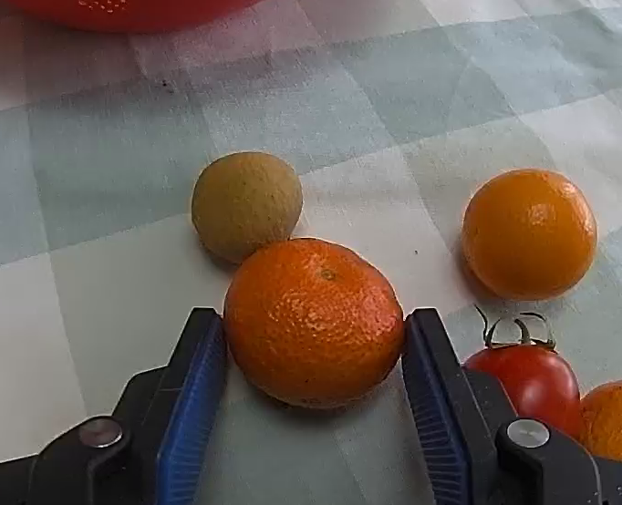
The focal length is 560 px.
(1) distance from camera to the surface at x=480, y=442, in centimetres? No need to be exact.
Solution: 8
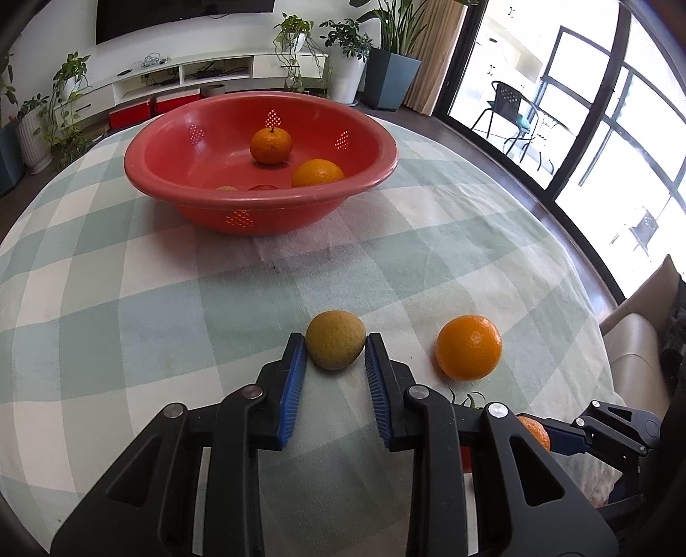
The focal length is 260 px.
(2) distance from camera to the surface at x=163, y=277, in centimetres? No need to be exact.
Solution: 14
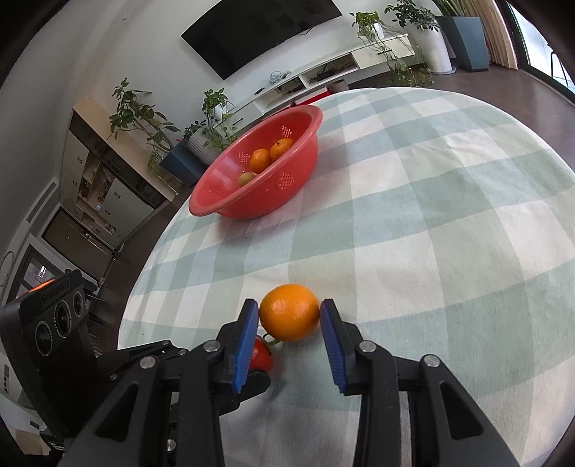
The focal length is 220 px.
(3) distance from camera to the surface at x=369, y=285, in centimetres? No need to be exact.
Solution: 13
